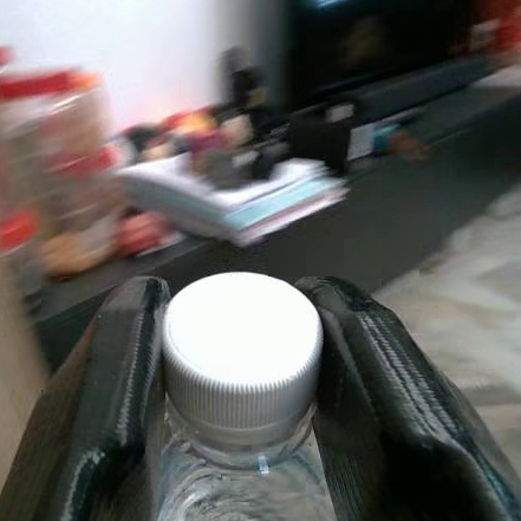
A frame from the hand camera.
Identify the white-capped plastic bottle and give its position relative to the camera as x, y, z in millimetres, using the axes x right, y down, z forward.
[8, 35, 81]
